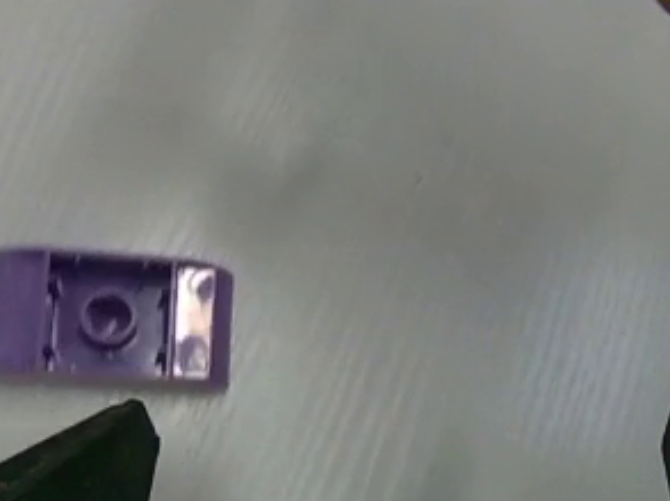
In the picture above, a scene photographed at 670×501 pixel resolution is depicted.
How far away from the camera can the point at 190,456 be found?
0.24 metres

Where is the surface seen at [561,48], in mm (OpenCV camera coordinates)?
(77, -68, 300)

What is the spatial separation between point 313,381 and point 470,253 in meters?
0.06

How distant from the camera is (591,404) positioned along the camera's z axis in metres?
0.27

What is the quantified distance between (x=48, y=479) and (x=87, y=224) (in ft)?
0.47

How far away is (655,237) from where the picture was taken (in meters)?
0.29

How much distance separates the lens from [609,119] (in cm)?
29.8

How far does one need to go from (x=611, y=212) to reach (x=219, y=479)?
5.94 inches

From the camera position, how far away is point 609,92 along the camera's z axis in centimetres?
30.0

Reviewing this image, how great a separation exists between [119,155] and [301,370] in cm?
7.8

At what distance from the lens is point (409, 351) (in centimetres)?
26.2

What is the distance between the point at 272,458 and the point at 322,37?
128 mm

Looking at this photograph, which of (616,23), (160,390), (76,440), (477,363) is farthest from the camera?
(616,23)

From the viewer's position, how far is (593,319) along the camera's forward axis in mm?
278

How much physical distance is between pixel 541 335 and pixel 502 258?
2.7cm

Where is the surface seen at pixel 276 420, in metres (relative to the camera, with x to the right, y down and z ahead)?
(-0.016, 0.047, 0.249)

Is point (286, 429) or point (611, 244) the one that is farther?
point (611, 244)

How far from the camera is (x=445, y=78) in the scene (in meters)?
0.29

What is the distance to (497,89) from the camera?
291 millimetres

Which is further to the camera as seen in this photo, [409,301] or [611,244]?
[611,244]

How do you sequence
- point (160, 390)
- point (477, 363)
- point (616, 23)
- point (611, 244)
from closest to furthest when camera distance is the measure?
point (160, 390)
point (477, 363)
point (611, 244)
point (616, 23)

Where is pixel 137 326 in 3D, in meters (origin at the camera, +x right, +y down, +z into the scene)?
(-0.048, 0.019, 0.229)

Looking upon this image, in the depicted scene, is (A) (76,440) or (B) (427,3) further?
(B) (427,3)
